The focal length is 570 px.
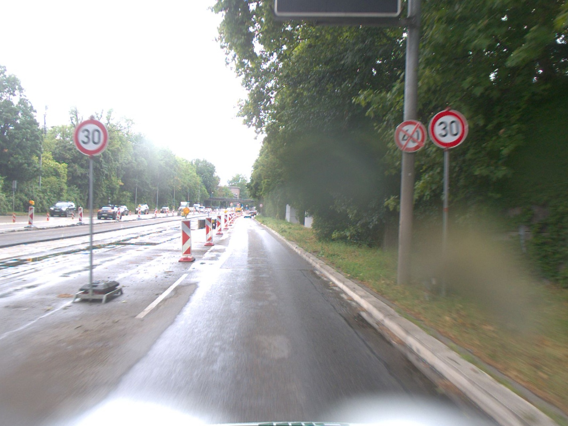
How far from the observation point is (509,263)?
12.1m

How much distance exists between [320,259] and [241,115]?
15.8 metres

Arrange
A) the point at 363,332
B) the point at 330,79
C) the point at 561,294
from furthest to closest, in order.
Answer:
the point at 330,79 → the point at 561,294 → the point at 363,332

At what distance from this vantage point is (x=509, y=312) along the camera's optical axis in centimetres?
776

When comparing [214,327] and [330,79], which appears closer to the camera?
[214,327]

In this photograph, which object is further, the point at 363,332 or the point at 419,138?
the point at 419,138

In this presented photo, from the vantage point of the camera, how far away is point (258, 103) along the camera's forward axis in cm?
3194

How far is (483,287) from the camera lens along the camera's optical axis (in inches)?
415

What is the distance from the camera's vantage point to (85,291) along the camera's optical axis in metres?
9.80

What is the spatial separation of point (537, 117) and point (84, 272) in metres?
10.9

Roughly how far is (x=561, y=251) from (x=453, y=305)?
459 centimetres

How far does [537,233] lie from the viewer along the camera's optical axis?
1203 cm

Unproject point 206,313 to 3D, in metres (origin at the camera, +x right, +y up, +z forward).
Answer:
(-1.20, -1.47, 8.79)

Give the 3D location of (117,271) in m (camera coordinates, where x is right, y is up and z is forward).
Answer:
(-4.18, -1.40, 14.34)

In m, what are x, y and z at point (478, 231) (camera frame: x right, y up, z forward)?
(4.28, -0.38, 12.68)

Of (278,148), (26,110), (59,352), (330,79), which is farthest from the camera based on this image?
(26,110)

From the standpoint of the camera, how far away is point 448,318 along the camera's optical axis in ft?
23.6

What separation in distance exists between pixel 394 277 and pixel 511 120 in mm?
3948

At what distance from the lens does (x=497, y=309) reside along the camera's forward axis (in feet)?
26.3

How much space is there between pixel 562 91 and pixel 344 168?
8596 millimetres

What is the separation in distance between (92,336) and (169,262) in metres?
10.3

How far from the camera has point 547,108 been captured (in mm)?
11891

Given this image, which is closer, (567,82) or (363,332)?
(363,332)
